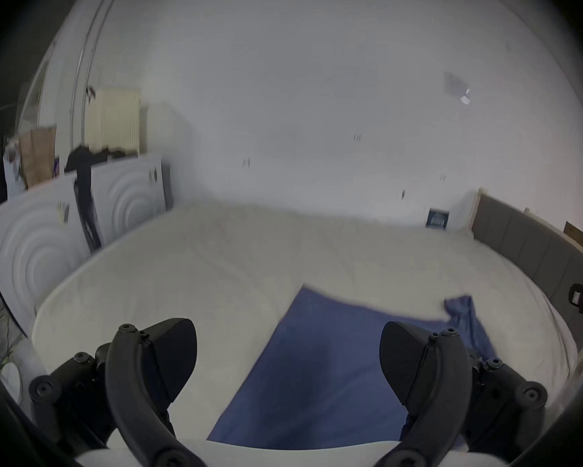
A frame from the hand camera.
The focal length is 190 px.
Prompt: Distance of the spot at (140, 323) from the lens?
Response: Maybe 33.4 centimetres.

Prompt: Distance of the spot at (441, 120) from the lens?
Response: Maybe 81.6 centimetres.

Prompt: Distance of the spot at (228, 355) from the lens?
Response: Maybe 32.2 centimetres.

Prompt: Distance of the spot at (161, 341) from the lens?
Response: Maybe 6.3 centimetres.

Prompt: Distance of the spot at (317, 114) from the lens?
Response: Maybe 94.8 centimetres.

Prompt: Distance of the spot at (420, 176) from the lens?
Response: Maybe 98.7 centimetres.

